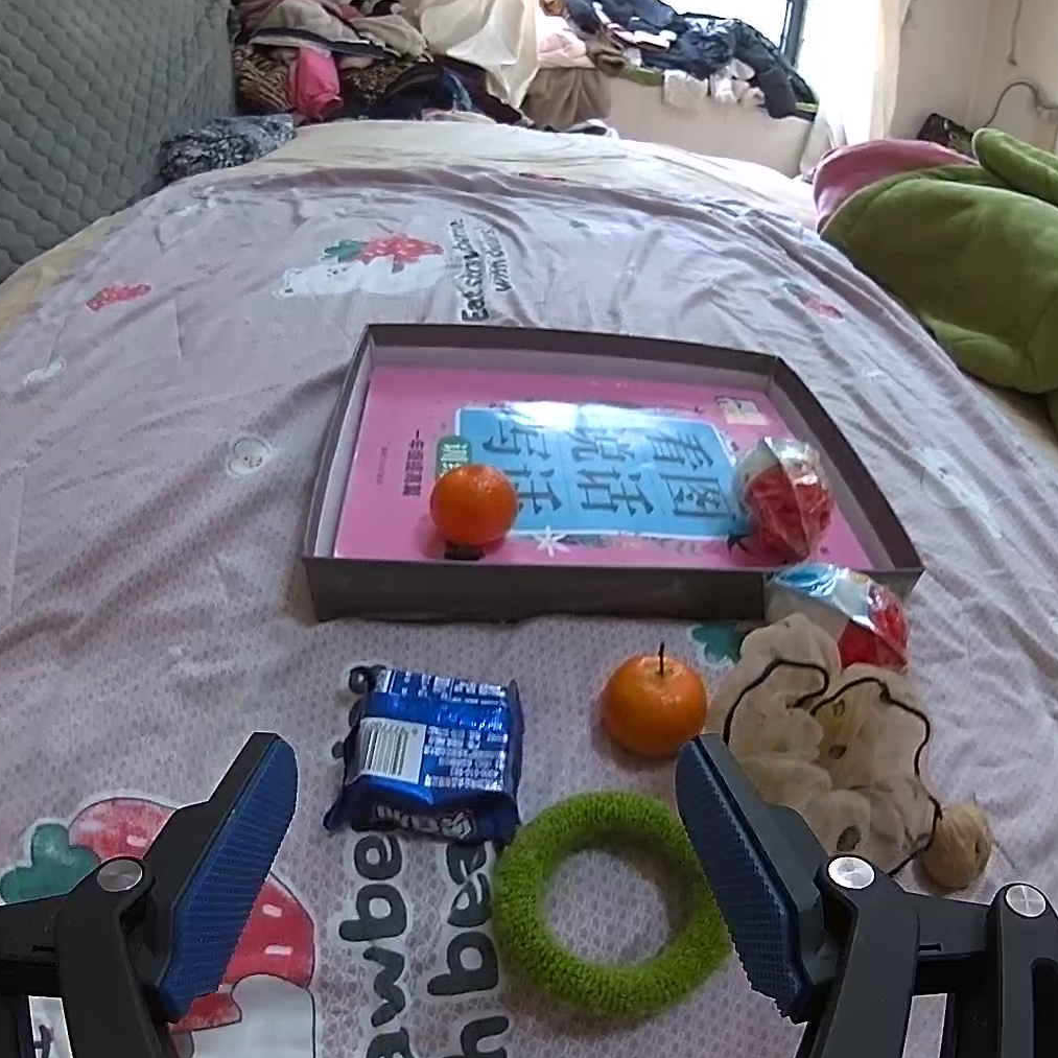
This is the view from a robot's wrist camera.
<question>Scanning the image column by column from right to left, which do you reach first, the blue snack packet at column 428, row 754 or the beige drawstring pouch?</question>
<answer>The beige drawstring pouch.</answer>
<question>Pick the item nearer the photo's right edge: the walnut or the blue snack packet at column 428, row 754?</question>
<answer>The walnut.</answer>
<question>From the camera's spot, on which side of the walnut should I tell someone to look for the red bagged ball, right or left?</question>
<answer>Left.</answer>
